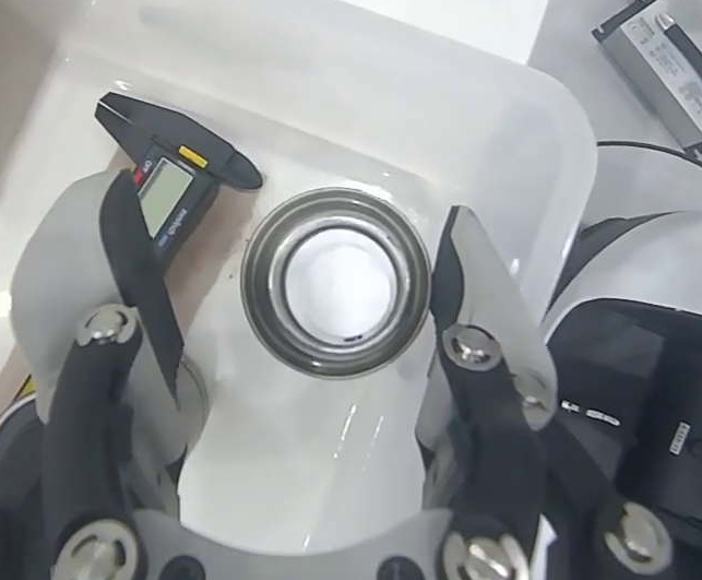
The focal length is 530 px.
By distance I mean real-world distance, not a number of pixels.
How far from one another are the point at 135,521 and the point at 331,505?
0.16 metres

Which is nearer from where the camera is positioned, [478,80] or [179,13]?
[478,80]

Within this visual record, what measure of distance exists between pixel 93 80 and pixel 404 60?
0.491ft

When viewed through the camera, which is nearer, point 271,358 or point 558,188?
point 558,188

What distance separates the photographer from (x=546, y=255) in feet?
0.40

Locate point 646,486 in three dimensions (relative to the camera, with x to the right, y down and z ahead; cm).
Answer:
(37.1, 24.5, 72.7)

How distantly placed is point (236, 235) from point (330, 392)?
0.07 metres

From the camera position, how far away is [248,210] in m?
0.21

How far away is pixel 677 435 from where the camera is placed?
0.72 meters

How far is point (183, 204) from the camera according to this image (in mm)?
189

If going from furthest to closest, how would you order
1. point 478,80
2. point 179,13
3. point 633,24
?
1. point 633,24
2. point 179,13
3. point 478,80

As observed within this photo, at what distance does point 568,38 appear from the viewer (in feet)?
3.03

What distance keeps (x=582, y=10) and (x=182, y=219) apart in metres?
1.00

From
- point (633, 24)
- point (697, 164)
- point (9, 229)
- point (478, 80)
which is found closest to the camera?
point (478, 80)

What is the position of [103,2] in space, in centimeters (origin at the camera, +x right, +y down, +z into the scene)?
(-7.8, -9.1, 14.6)

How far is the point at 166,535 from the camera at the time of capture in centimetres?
6.7

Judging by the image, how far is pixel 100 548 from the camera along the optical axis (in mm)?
63

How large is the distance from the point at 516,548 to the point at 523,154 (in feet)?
0.33

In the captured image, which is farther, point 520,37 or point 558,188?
point 520,37

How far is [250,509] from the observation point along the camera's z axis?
217 mm

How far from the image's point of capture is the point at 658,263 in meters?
0.64

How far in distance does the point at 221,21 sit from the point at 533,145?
0.297 ft

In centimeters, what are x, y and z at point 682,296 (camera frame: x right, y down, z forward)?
(37.2, 0.6, 62.7)
